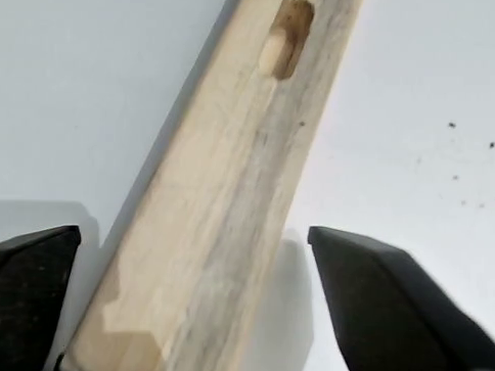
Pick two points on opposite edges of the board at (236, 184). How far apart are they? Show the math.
Actual span ≈ 4.2 cm
Endpoints: (162, 158), (288, 203)
Span in pixels = √((288 - 162)² + (203 - 158)²) = 134 px
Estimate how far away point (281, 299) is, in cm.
10.7
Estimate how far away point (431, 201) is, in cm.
12.3
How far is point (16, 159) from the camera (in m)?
0.12
